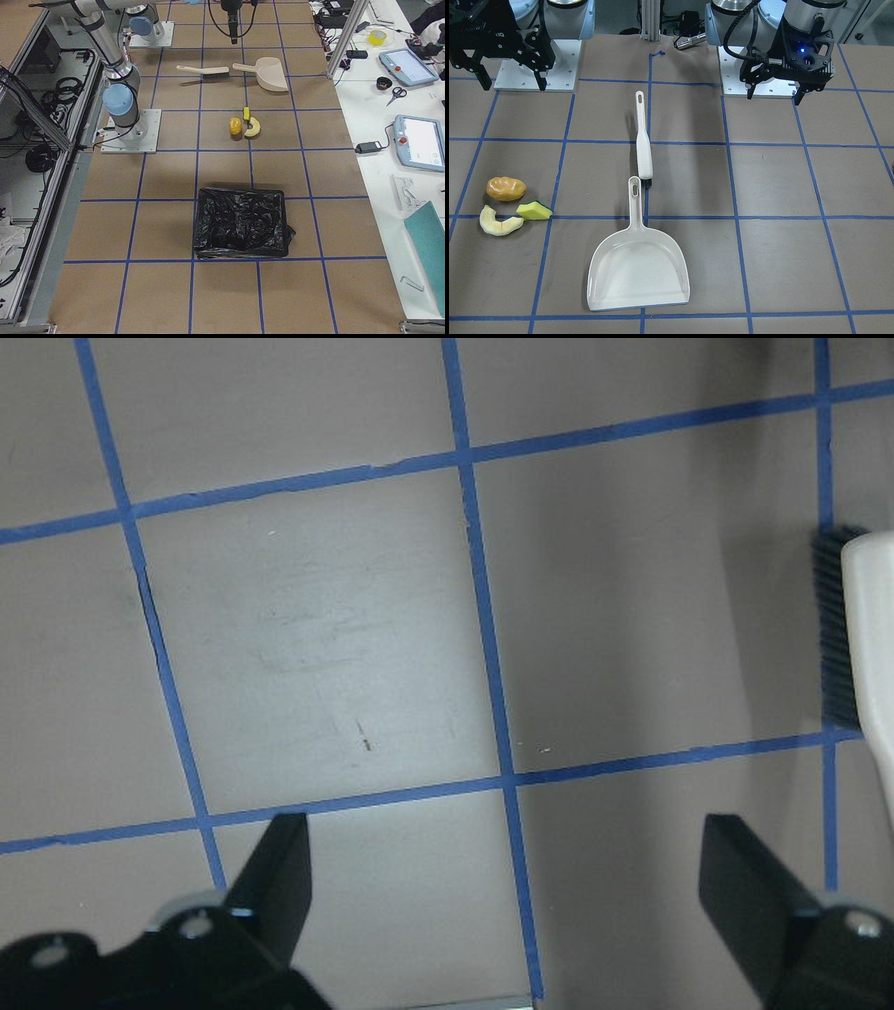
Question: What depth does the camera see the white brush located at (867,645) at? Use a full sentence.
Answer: Measured from the camera, the white brush located at (867,645) is 41.8 centimeters away.

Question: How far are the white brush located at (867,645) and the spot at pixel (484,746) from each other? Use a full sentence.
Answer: Taking depth into account, the white brush located at (867,645) and the spot at pixel (484,746) are 26.4 centimeters apart.

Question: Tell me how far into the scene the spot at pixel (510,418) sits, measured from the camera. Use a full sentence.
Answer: Looking through the camera, the spot at pixel (510,418) is about 43.9 centimeters away.

